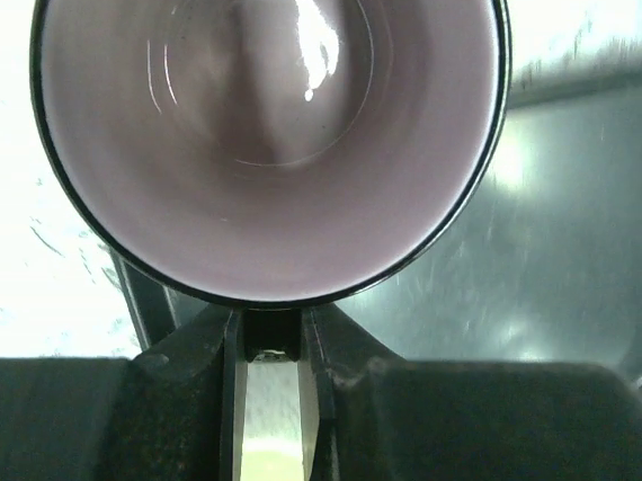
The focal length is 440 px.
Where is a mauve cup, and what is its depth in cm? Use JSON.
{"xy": [300, 208], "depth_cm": 11.9}
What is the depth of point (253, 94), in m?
0.147
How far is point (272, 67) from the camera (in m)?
0.145
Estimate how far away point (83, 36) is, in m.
0.083
